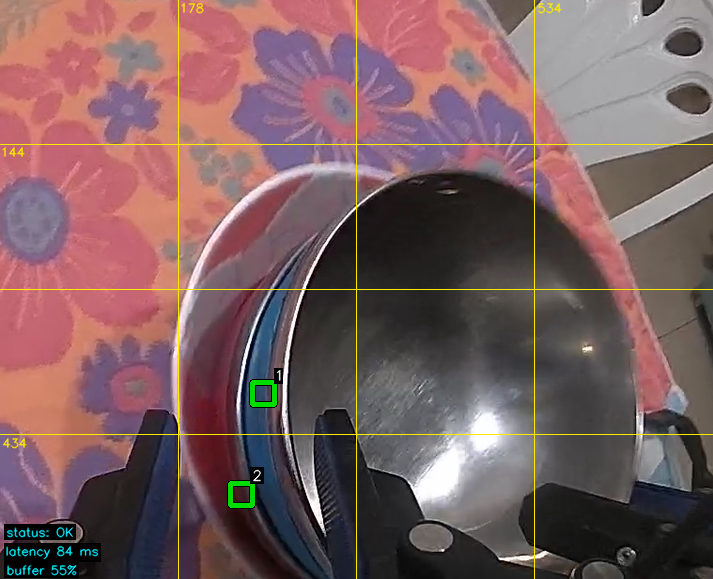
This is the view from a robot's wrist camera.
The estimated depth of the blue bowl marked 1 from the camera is 12 centimeters.
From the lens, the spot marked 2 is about 13 centimeters away.
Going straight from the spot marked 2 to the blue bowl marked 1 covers 3 centimeters.
